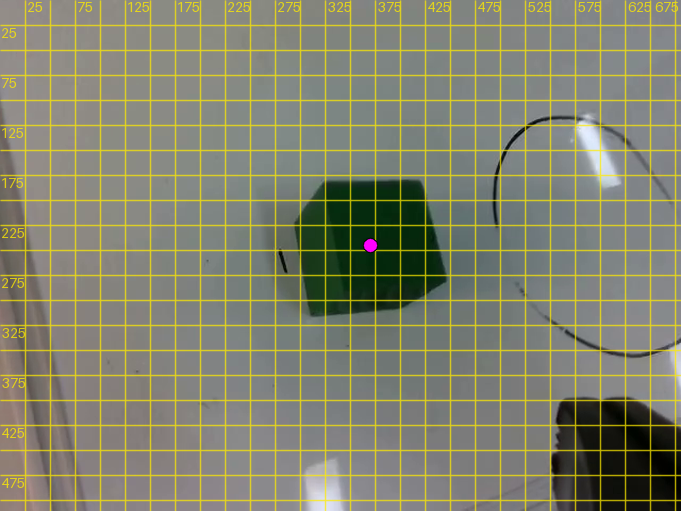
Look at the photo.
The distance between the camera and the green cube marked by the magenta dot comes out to 275 mm.
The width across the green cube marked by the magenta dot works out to 66 mm.
